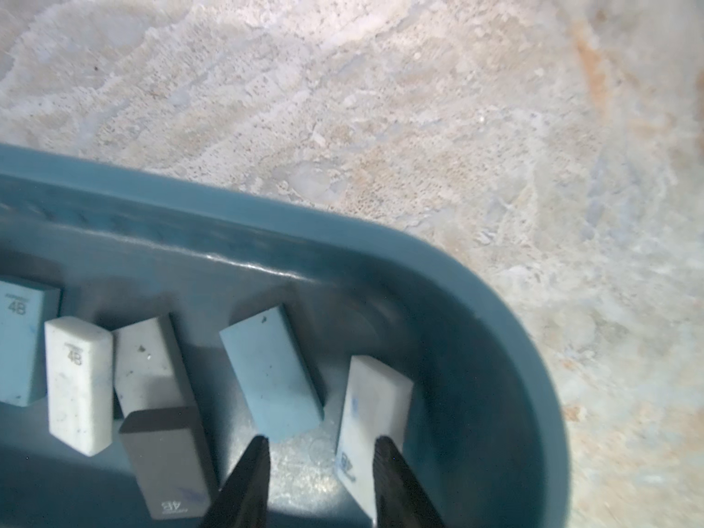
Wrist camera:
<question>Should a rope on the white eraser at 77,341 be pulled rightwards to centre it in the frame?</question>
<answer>yes</answer>
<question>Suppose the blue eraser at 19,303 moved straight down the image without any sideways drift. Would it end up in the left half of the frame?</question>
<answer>yes</answer>
